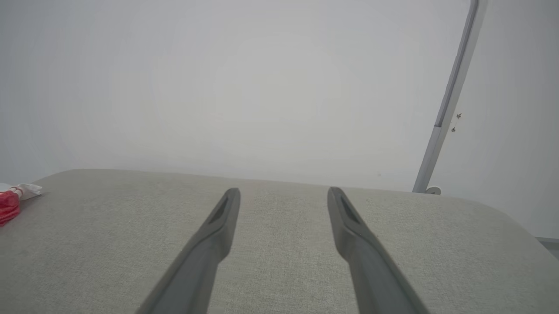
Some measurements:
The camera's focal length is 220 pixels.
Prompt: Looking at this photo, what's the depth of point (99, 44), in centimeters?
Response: approximately 54.0 cm

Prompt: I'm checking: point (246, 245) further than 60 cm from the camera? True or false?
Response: false

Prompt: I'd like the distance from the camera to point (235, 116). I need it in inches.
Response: approximately 22.6 in

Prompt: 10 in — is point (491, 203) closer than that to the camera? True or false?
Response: false

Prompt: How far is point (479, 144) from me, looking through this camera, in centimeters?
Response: approximately 56.7 cm

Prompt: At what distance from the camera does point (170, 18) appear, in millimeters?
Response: approximately 495 mm

